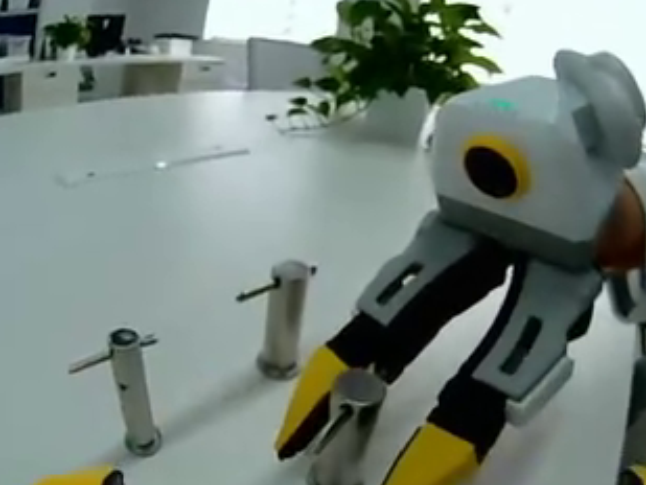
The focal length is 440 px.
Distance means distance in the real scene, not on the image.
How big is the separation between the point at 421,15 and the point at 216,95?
62.5 centimetres

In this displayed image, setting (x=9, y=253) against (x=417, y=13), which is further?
(x=417, y=13)

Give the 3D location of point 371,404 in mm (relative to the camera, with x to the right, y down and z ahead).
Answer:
(16, 56, 146)

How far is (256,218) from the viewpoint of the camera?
437 mm

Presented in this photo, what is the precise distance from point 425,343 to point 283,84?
172.0 centimetres

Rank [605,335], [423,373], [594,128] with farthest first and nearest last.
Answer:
1. [605,335]
2. [423,373]
3. [594,128]

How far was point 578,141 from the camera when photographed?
129mm

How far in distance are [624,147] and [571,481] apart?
0.18 metres

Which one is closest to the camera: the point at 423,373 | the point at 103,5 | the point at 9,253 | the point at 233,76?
the point at 423,373

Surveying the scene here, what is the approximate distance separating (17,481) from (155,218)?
29.4 cm

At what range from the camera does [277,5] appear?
3.40 m

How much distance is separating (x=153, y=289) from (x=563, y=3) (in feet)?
8.71

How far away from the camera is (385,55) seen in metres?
0.88

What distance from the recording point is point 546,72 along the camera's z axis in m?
2.18

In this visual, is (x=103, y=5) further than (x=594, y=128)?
Yes

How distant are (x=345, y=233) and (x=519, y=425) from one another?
31.4 cm

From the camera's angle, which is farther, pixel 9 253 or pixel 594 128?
pixel 9 253

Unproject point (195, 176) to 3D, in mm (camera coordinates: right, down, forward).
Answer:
(-158, -83, 531)

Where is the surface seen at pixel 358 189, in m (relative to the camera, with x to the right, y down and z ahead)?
(0.046, -0.071, 0.582)

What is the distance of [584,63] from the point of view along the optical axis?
0.450 feet

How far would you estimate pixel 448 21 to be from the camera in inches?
33.29

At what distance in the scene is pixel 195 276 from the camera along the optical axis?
1.062 ft

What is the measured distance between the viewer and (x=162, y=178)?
50.7 cm
